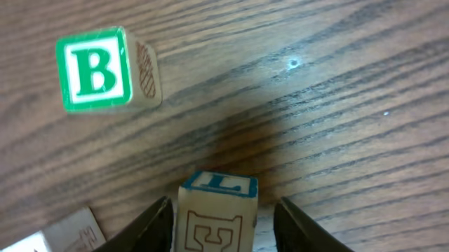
[request] From fingertips to the green-lettered block near (x=106, y=59), what's the distance?
[reply] ~75 millimeters.
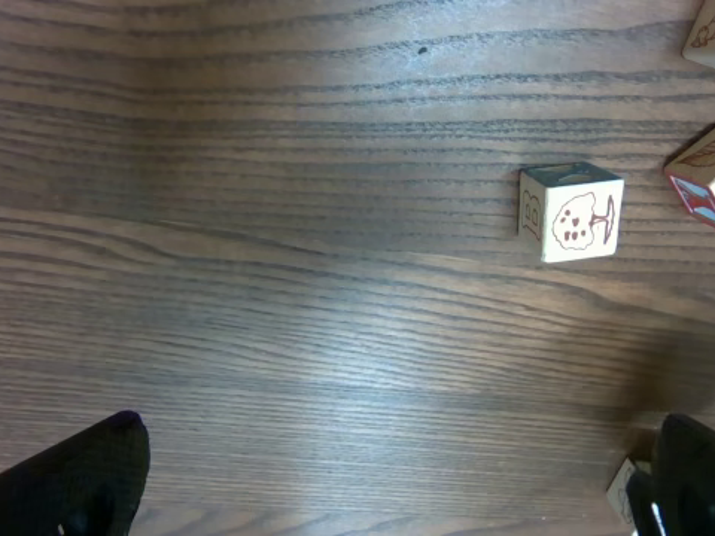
[request] From fingertips to the drawing block near (x=572, y=192), what's the distance?
[reply] ~121 millimeters.
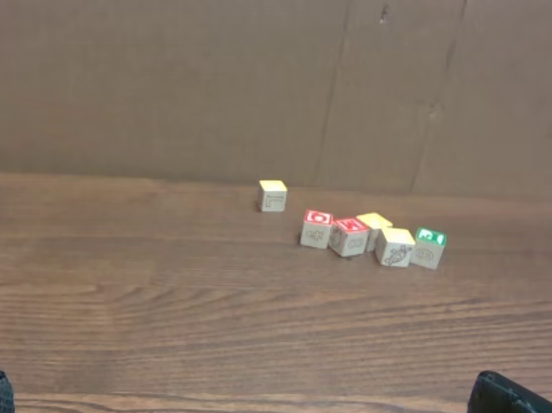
[request] From fingertips to the white block near (x=394, y=245), what's the distance?
[reply] ~388 millimeters.
